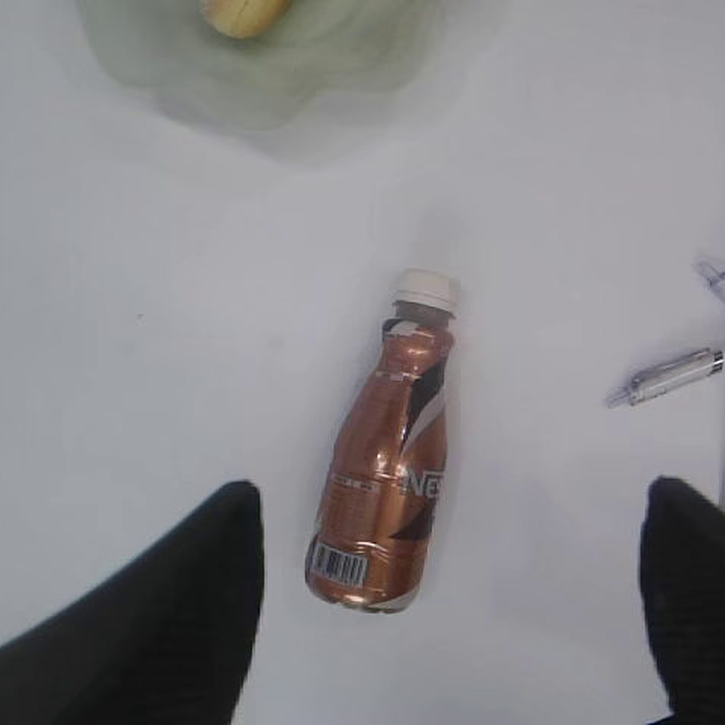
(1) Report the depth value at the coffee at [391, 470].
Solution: roughly 13.8 in
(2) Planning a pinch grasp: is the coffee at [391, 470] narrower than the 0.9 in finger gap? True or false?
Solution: false
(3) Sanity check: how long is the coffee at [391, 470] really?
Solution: roughly 6.5 in
